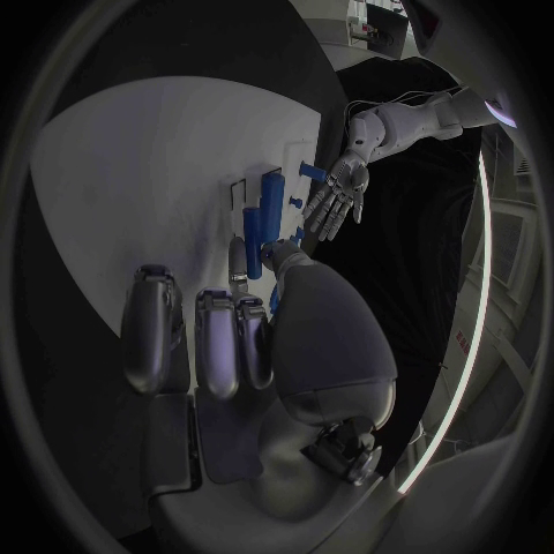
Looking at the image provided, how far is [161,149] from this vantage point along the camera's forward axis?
2.70 inches

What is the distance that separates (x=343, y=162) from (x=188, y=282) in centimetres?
38.4

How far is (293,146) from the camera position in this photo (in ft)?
0.698

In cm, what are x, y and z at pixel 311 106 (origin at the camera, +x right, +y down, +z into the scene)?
(6.9, -24.9, 21.8)

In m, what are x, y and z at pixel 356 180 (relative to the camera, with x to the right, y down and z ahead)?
(0.186, -0.171, 0.298)

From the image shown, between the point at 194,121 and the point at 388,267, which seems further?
the point at 388,267

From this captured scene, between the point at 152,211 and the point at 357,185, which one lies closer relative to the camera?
the point at 152,211

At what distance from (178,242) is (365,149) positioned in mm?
431

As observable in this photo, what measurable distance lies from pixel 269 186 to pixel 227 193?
1.58 inches

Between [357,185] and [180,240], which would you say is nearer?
[180,240]

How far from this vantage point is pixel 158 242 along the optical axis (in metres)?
0.091

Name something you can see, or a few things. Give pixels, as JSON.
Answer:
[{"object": "blue cylinder", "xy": [252, 247]}]

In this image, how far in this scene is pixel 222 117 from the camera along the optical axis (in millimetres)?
96

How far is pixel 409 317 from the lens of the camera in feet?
2.458

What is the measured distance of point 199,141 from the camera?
0.293 feet

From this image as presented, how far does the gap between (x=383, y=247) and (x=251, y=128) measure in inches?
35.14

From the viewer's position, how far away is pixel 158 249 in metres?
0.092

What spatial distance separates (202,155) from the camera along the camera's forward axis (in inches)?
3.81
